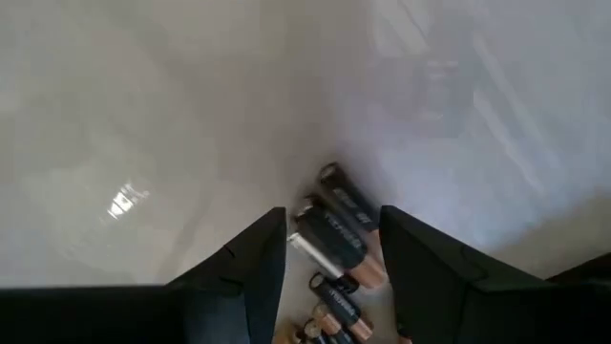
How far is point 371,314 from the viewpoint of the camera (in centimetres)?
15.4

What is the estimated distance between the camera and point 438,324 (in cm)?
7.0

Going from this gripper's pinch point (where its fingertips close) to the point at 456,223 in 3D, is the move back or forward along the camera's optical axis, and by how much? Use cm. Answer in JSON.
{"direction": "forward", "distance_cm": 2.0}

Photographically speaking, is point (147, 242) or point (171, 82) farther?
point (147, 242)

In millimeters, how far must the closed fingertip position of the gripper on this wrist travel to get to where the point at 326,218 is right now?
14

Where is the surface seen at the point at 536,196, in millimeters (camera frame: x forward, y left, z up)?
(122, -92, -10)

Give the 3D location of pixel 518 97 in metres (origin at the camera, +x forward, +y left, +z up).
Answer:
(0.105, -0.073, 0.025)

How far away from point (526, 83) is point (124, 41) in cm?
13.4

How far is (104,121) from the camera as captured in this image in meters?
0.115

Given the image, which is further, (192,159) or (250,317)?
(192,159)

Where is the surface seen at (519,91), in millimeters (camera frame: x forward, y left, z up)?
(104, -73, 27)

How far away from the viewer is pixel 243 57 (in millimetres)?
103

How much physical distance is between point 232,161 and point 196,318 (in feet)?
0.287

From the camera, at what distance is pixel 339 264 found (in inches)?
5.08

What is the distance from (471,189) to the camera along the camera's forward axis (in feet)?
0.399

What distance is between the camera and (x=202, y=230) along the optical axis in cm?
13.7

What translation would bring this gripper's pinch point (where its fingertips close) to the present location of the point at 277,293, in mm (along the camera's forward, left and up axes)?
(-20, 18, -16)

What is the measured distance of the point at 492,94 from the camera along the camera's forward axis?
10.5 centimetres

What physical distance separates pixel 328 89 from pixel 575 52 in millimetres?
78

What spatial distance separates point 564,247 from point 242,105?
5.76 inches

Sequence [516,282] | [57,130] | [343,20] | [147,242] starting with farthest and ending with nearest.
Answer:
[147,242] > [57,130] > [343,20] > [516,282]

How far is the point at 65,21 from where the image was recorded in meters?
0.100

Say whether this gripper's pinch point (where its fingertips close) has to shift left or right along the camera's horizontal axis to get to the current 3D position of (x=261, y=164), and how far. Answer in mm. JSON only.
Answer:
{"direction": "left", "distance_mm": 27}

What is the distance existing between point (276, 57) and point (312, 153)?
36 millimetres

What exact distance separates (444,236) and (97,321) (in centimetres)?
7.6

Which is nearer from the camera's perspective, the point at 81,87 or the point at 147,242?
the point at 81,87

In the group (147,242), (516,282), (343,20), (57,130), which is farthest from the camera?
(147,242)
